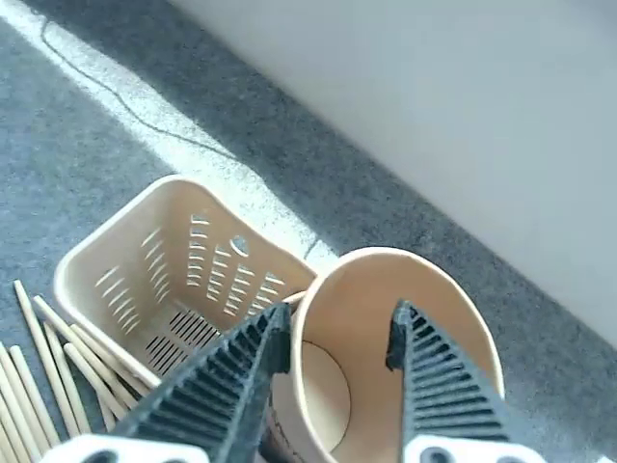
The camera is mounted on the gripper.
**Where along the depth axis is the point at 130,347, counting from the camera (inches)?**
Approx. 11.5 in

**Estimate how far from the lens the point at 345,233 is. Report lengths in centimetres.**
Approx. 38.9 cm

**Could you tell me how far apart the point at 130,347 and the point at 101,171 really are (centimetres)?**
Approx. 14.6 cm

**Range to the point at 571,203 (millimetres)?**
Approx. 347 mm

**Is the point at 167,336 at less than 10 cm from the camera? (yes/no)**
No

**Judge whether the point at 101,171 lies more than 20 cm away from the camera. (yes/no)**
Yes

